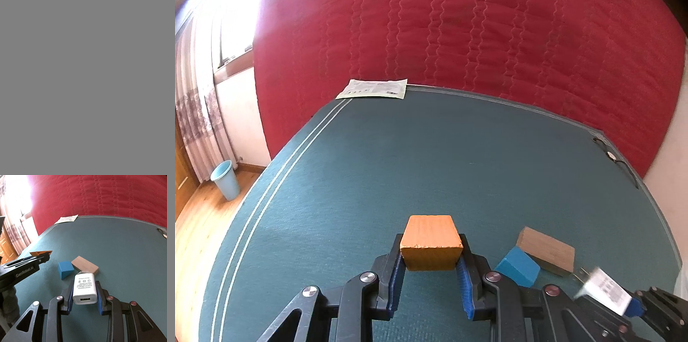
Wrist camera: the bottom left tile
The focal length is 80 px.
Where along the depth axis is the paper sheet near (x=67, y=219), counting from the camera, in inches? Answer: 18.1 inches.
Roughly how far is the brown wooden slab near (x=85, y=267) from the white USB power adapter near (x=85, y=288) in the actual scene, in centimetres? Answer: 6.9 centimetres.
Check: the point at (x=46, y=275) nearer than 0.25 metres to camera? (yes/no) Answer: Yes.
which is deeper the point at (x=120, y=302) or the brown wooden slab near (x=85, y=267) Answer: The brown wooden slab near (x=85, y=267).
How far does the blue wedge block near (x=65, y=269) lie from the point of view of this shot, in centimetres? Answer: 15.1 centimetres.
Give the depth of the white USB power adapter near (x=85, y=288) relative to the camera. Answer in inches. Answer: 3.6 inches.
